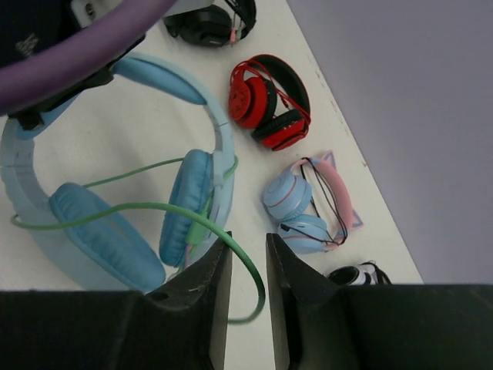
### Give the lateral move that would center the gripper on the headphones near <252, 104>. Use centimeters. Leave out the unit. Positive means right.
0.8

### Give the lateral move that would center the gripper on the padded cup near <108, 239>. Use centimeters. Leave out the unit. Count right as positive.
-10.8

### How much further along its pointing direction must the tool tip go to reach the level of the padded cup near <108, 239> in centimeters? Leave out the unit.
4.6

